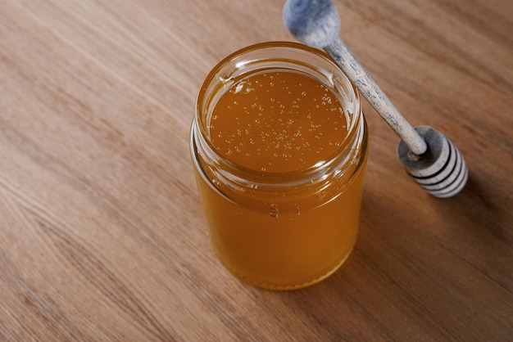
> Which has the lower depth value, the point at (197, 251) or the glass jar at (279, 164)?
The glass jar at (279, 164)
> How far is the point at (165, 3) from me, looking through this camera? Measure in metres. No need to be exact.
0.63m
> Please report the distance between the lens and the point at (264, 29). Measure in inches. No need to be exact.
24in
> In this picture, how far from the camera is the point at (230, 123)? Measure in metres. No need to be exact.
0.50m
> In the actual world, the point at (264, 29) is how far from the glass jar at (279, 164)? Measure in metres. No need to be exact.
0.14m
